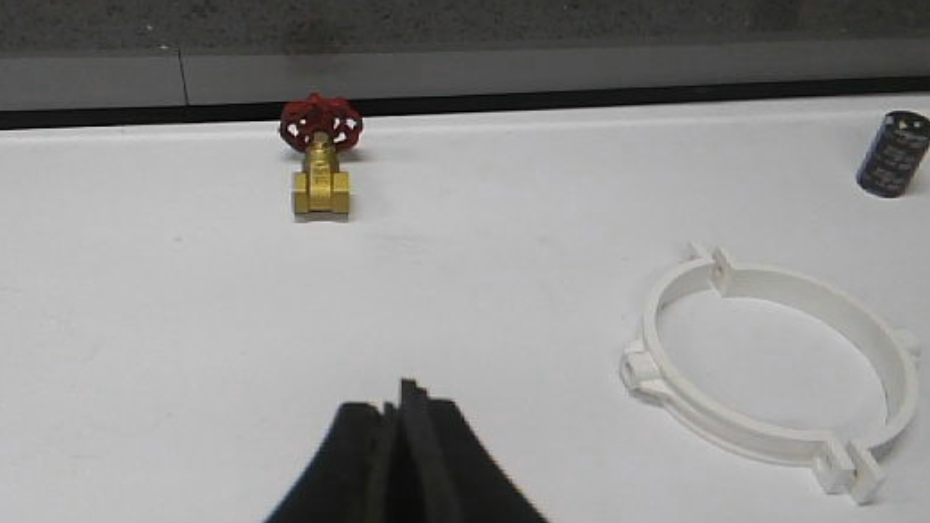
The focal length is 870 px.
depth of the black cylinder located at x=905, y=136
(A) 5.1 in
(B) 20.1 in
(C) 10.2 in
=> B
